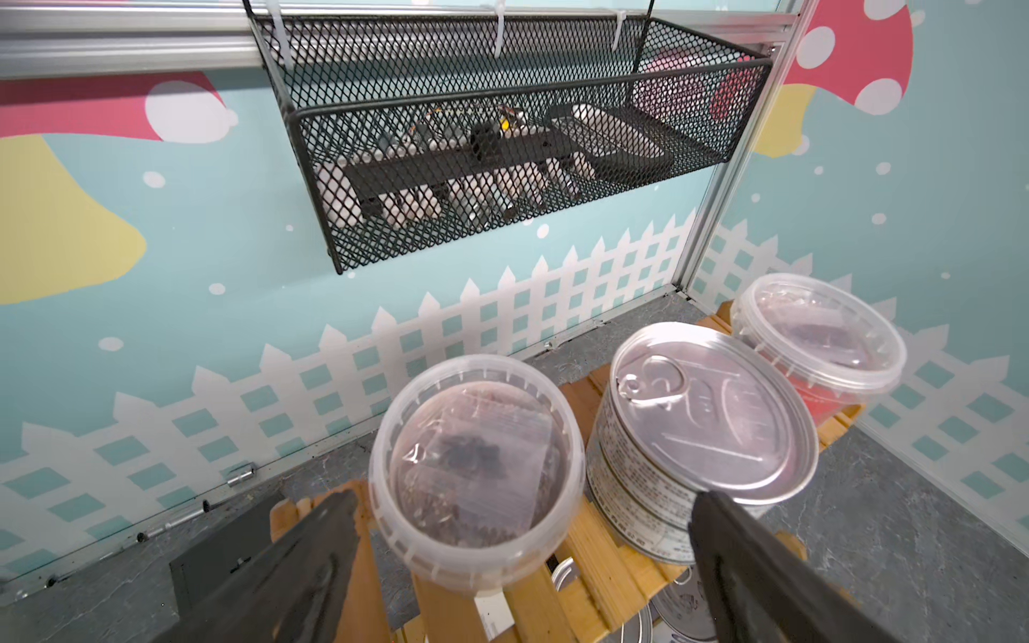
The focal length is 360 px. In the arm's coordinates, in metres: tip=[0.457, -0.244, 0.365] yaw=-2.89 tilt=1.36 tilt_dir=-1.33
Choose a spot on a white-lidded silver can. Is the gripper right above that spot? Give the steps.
White-lidded silver can: at (702, 423)
Where the gripper would land: (518, 536)
Gap right in the picture ≈ 0.067 m
Gap up in the picture ≈ 0.035 m
Picture right, in the arm's axes = (cos(yaw), sin(yaw)) = (cos(-2.89), sin(-2.89)) = (-0.969, -0.249)
Picture up, in the arm's axes = (-sin(yaw), cos(yaw)) = (0.249, -0.969)
Move = gap right · picture right + gap up · picture up = 0.067 · (-0.969, -0.249) + 0.035 · (0.249, -0.969) = (-0.056, -0.051) m
New position = tip + move = (0.457, -0.244) + (-0.056, -0.051) = (0.401, -0.295) m
Distance to move = √((-0.056)² + (-0.051)²) = 0.076 m
Lined up (within 0.02 m)? 0.076 ≥ 0.02, so no
